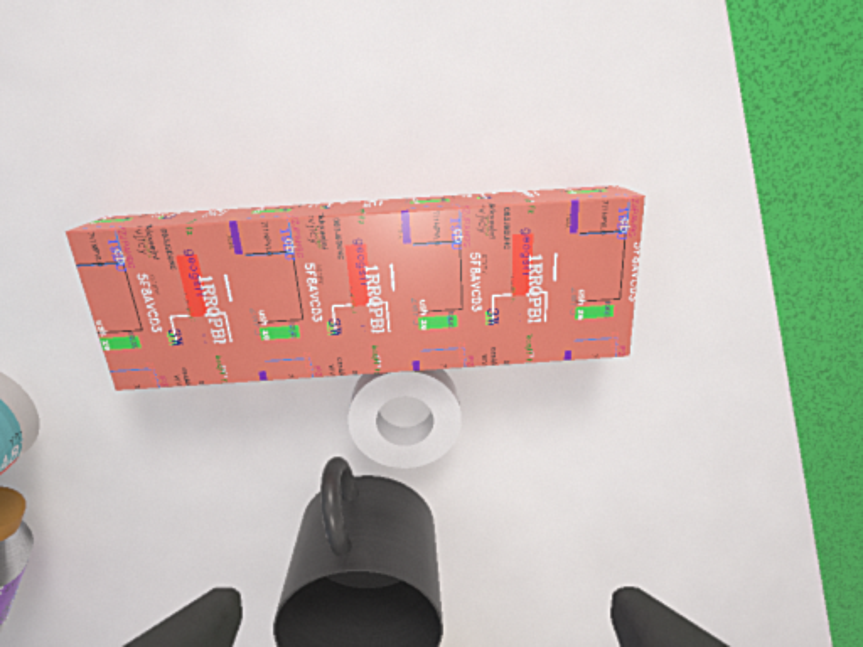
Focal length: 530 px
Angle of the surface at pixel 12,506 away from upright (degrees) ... 0
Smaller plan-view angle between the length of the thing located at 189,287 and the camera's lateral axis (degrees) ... 3
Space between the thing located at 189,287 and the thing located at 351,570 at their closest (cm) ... 5
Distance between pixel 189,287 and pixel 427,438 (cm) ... 15
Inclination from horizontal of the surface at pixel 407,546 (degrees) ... 89
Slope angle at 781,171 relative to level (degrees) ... 0
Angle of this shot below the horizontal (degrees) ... 68
